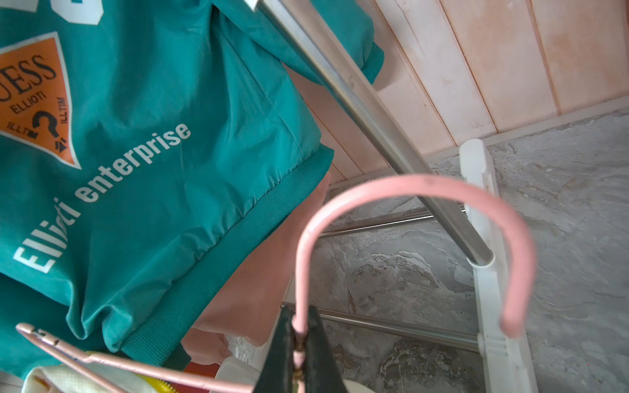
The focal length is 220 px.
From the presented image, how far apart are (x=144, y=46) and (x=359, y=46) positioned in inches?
10.03

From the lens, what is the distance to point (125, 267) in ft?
0.68

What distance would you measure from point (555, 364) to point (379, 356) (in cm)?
18.3

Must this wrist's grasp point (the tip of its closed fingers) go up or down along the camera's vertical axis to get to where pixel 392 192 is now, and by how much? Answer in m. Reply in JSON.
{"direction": "up", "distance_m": 0.051}

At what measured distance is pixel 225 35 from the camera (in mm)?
241

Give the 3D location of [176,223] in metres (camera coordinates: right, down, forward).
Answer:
(-0.141, 0.031, 0.247)

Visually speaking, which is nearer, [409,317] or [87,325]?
[87,325]

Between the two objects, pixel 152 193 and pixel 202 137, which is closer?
pixel 152 193

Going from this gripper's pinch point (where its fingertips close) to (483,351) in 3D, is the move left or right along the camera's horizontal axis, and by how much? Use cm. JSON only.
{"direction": "right", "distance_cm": 17.7}

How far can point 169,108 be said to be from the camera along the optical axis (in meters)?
0.23

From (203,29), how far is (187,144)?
113 millimetres

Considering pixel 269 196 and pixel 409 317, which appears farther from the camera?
pixel 409 317

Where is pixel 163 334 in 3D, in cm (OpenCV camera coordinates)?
(-12.3, 11.7, 19.5)

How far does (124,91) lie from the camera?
202mm

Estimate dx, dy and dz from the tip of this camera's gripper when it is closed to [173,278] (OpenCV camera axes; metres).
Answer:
(-0.125, 0.026, 0.117)

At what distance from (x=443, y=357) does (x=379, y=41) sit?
0.43 metres

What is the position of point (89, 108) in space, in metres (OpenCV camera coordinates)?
(-0.187, -0.070, 0.193)

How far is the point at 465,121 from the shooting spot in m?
0.39

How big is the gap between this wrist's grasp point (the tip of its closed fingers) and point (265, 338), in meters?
0.36

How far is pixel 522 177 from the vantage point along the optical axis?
0.998ft

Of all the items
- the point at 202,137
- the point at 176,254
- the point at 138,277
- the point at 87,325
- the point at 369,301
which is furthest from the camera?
the point at 369,301

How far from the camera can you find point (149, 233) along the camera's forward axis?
0.751 ft

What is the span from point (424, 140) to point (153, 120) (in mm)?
463

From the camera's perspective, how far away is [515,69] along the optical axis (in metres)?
0.31

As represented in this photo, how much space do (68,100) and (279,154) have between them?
0.651 feet

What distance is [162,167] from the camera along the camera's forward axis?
246mm

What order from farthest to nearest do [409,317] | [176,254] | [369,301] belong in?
[369,301] → [409,317] → [176,254]
